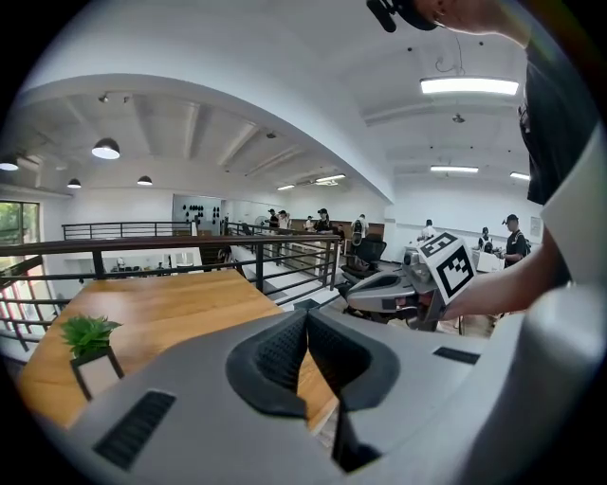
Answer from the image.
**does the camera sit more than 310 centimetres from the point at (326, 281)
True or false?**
False.

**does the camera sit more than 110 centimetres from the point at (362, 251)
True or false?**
True.

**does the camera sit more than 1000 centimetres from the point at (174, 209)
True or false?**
False.

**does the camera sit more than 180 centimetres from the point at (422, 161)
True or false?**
True.

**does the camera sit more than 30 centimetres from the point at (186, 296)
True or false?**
True.

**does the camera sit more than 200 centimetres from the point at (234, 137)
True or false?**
True.

